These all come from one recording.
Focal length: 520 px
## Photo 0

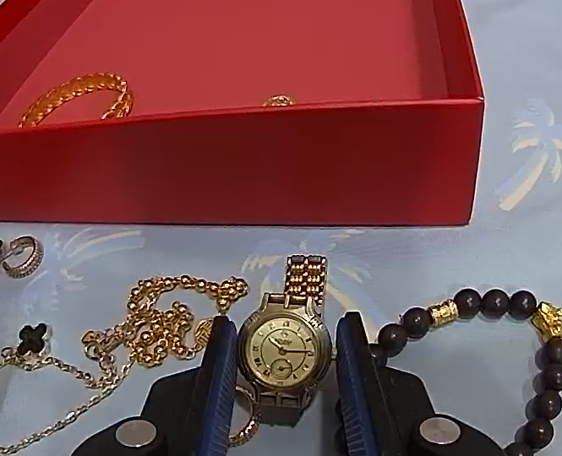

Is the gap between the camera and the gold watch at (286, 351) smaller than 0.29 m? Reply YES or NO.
YES
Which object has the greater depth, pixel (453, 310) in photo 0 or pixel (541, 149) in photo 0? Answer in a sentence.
When pixel (453, 310) in photo 0 and pixel (541, 149) in photo 0 are compared by camera distance, the farther is pixel (541, 149) in photo 0.
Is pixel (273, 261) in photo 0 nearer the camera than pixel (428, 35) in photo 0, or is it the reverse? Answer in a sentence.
From the camera's viewpoint, the closer of pixel (273, 261) in photo 0 and pixel (428, 35) in photo 0 is pixel (273, 261) in photo 0.
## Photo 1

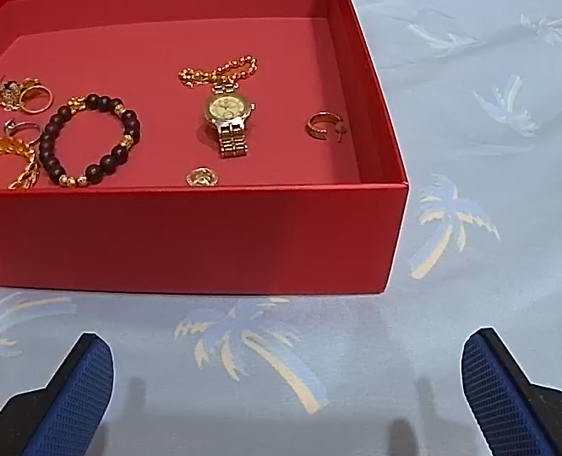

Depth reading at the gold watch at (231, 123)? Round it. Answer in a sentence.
The picture puts the gold watch at (231, 123) at a depth of 0.23 m.
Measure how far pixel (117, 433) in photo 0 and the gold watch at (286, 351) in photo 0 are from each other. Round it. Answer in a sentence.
Measured point to point, pixel (117, 433) in photo 0 and the gold watch at (286, 351) in photo 0 are 0.05 m apart.
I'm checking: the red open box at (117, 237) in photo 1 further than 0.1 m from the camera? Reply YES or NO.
YES
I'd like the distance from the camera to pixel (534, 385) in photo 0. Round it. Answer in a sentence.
Seen from the camera, pixel (534, 385) in photo 0 lies at a depth of 0.12 m.
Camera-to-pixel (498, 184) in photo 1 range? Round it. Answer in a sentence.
Pixel (498, 184) in photo 1 lies at roughly 0.22 m from the camera.
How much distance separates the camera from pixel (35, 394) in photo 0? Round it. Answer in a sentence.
The picture puts pixel (35, 394) in photo 0 at a depth of 0.15 m.
